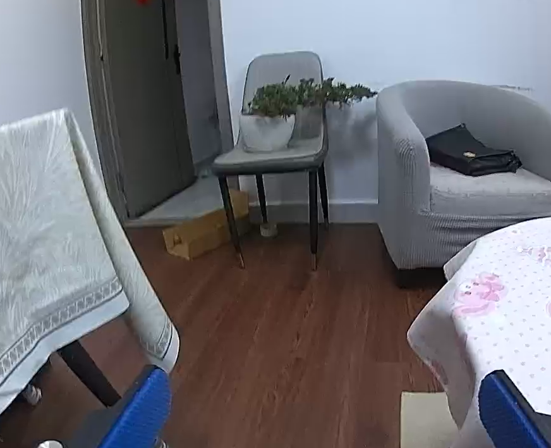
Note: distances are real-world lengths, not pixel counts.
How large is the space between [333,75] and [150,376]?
1.703 m

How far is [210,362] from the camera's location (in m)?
1.031

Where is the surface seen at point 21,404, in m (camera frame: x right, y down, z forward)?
(-0.781, 0.505, 0.888)

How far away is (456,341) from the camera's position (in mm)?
279

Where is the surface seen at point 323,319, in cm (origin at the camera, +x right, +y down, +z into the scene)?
(14.3, 29.1, 115.4)

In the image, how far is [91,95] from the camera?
1999 mm

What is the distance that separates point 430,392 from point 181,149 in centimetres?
249.7

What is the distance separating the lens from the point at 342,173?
178.8 centimetres

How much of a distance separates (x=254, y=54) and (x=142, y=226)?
3.803ft

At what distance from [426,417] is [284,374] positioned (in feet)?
1.249

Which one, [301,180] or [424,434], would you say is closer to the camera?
[424,434]

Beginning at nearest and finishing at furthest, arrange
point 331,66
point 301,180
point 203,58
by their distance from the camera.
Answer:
1. point 331,66
2. point 301,180
3. point 203,58

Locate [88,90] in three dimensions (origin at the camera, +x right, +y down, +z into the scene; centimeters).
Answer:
(-109.0, -78.1, 196.6)

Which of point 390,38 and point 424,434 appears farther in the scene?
point 390,38

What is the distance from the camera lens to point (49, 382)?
3.232 ft

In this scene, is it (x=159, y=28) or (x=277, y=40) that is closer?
(x=277, y=40)

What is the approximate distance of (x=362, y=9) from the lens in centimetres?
148.3

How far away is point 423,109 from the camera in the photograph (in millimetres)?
1425

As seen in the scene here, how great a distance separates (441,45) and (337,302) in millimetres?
1174

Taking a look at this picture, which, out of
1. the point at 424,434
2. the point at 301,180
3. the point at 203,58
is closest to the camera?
the point at 424,434

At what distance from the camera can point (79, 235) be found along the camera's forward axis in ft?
1.497

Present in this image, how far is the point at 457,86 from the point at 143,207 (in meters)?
1.972

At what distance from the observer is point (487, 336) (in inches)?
9.77
